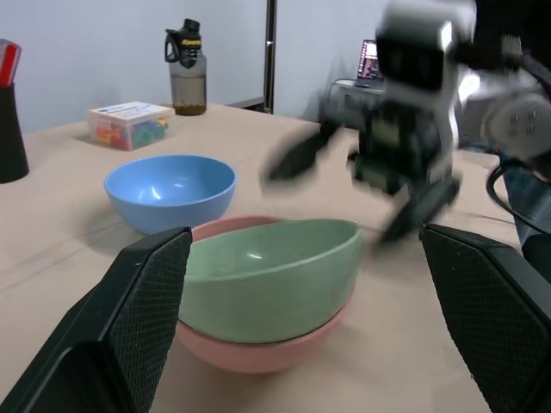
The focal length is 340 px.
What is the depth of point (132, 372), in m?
0.063
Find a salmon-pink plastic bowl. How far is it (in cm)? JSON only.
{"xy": [253, 359], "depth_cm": 18.5}
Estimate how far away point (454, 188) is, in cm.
22.4
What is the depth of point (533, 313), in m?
0.060
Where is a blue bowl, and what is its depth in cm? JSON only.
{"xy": [164, 193], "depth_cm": 42.7}
